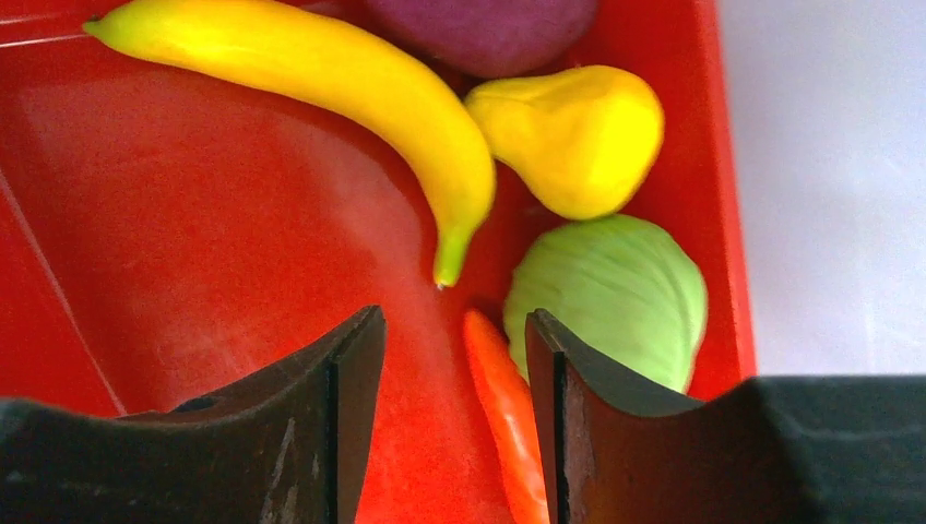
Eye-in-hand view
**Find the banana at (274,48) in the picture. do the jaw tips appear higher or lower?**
Lower

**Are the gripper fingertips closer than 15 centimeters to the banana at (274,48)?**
Yes

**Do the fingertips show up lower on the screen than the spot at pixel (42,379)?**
No

